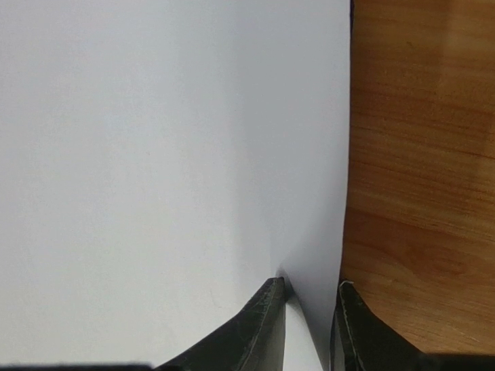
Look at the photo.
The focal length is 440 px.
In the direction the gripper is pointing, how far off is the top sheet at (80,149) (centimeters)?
4.7
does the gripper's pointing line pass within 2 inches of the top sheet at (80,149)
Nope.
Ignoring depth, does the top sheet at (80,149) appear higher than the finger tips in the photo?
Yep.
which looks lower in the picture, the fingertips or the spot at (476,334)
The spot at (476,334).
